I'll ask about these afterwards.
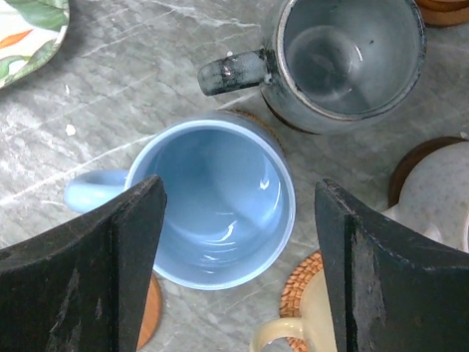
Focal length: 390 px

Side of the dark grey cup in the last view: right.
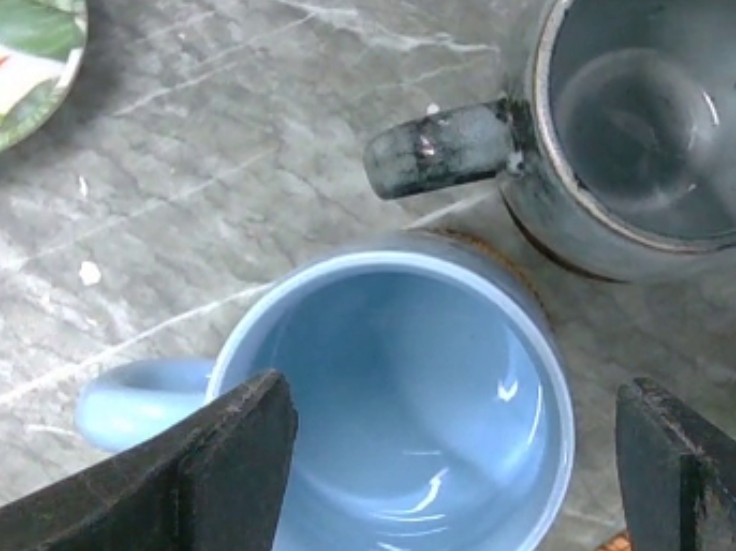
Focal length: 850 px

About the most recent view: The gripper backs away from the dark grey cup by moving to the left.
